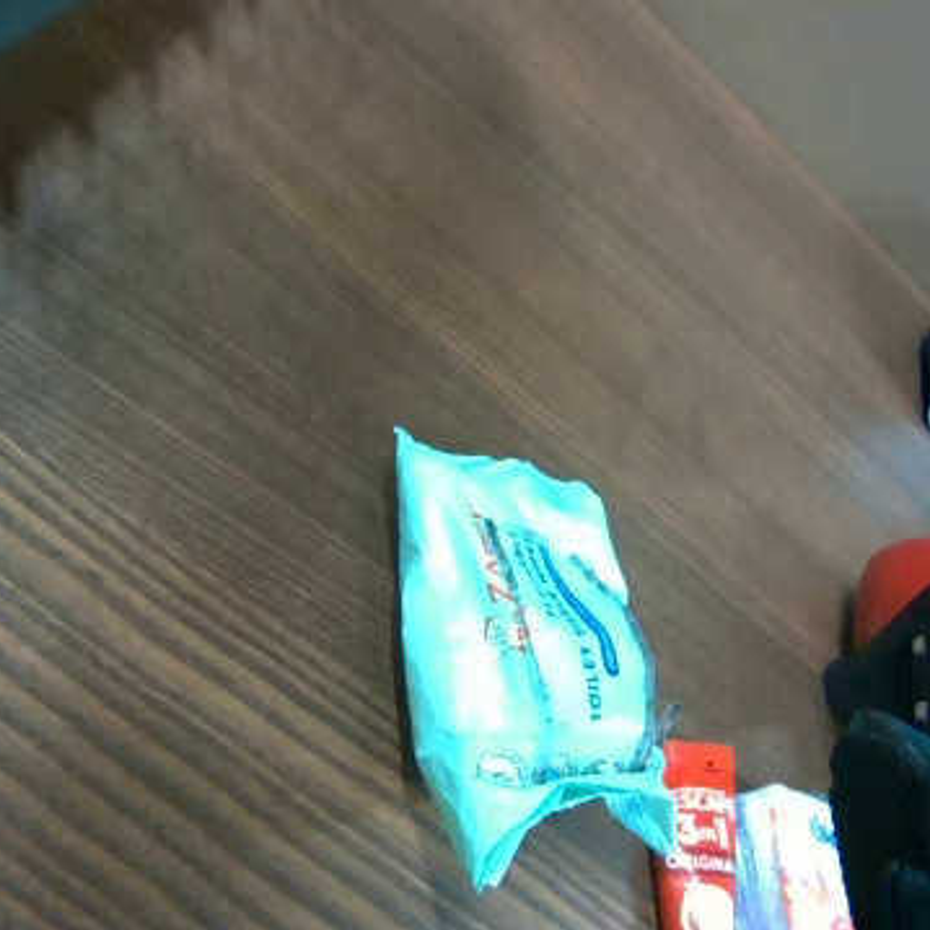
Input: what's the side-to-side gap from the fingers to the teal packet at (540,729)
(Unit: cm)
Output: Approximately 3.5cm to the right.
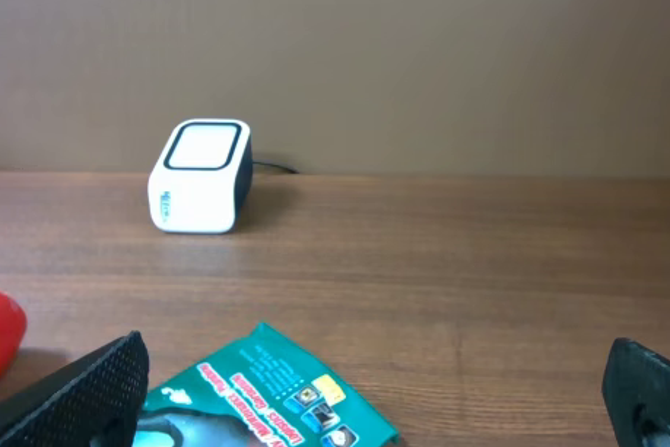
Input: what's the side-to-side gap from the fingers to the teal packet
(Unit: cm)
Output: Approximately 7.1cm to the left.
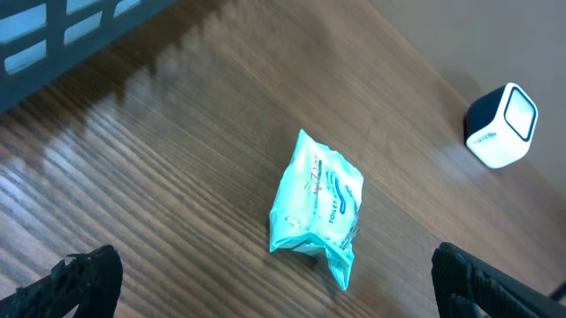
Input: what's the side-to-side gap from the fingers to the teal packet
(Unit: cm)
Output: Approximately 2.2cm to the right.
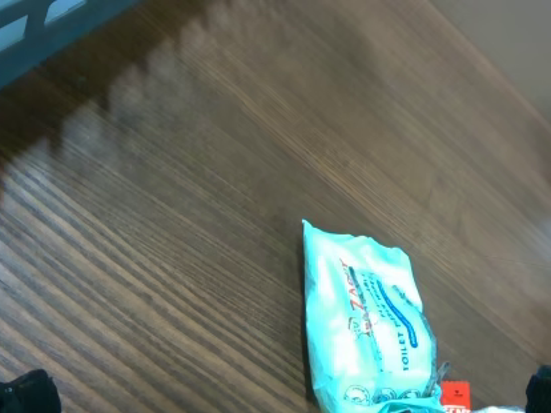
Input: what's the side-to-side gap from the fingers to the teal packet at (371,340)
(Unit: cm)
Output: Approximately 3.4cm to the right.
